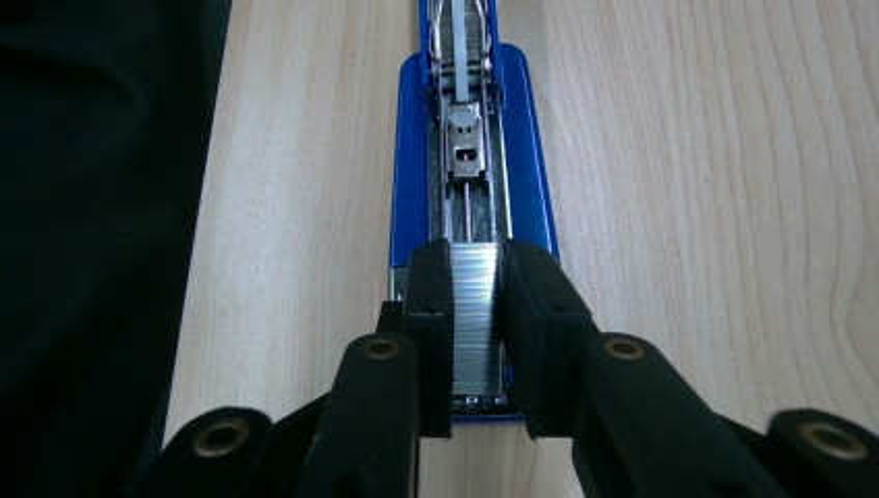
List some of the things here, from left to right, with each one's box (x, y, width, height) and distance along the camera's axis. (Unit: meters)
- black cloth: [0, 0, 216, 496]; 0.207 m
- blue stapler: [390, 0, 168, 421]; 0.134 m

